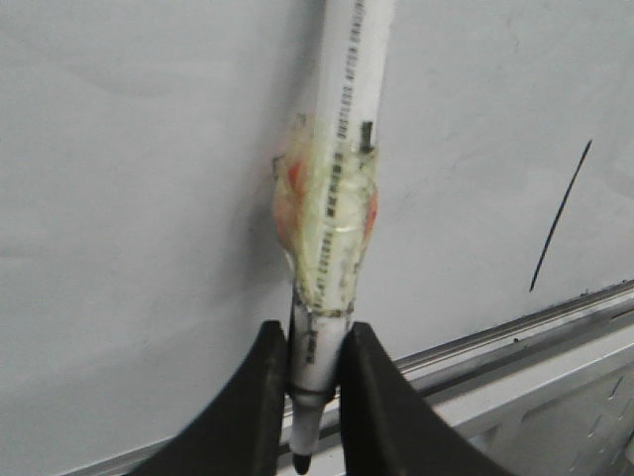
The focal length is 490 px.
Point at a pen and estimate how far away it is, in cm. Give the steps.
Pixel: (324, 203)
Endpoints: (277, 230), (368, 238)
Size in the image = √((368 − 277)² + (238 − 230)²) = 91 px
True size ≈ 2.1 cm
Distance = focal length × true size / size in the image = 490 × 2.1 / 91 = 11.3 cm
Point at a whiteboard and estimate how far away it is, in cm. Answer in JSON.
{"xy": [146, 109], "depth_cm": 10.8}
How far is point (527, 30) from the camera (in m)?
0.15
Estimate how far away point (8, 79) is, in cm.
9.4
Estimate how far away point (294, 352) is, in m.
0.11
